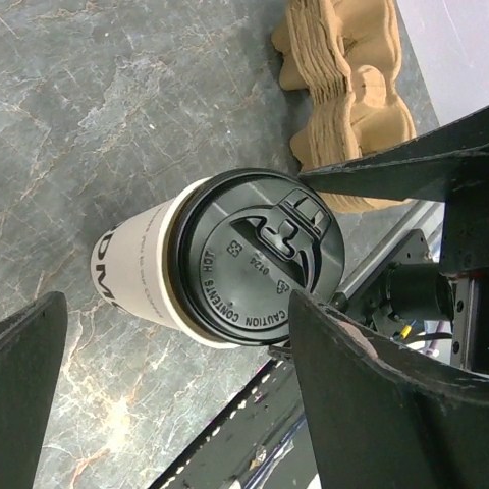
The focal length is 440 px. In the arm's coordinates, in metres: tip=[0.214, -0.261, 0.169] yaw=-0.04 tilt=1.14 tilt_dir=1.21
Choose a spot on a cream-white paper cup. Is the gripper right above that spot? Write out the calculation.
Cream-white paper cup: at (130, 250)
Where the gripper would land: (35, 308)
Gap right in the image ≈ 0.026 m
Gap up in the image ≈ 0.030 m
Image right, in the arm's axes = (cos(yaw), sin(yaw)) = (cos(-0.04), sin(-0.04)) = (0.999, -0.040)
Image up, in the arm's axes = (-sin(yaw), cos(yaw)) = (0.040, 0.999)
Move = gap right · image right + gap up · image up = 0.026 · (0.999, -0.040) + 0.030 · (0.040, 0.999) = (0.027, 0.029) m
New position = tip + move = (0.214, -0.261) + (0.027, 0.029) = (0.241, -0.232) m
Length of the move = √(0.027² + 0.029²) = 0.040 m
Lined up (within 0.02 m)? 0.040 ≥ 0.02, so no
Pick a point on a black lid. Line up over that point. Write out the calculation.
Black lid: at (256, 249)
Where the gripper would land: (35, 308)
Gap right in the image ≈ 0.063 m
Gap up in the image ≈ 0.027 m
Image right, in the arm's axes = (cos(yaw), sin(yaw)) = (cos(-0.04), sin(-0.04)) = (0.999, -0.040)
Image up, in the arm's axes = (-sin(yaw), cos(yaw)) = (0.040, 0.999)
Move = gap right · image right + gap up · image up = 0.063 · (0.999, -0.040) + 0.027 · (0.040, 0.999) = (0.064, 0.024) m
New position = tip + move = (0.214, -0.261) + (0.064, 0.024) = (0.278, -0.237) m
Length of the move = √(0.064² + 0.024²) = 0.068 m
Lined up before the move (within 0.02 m)? 0.068 ≥ 0.02, so no
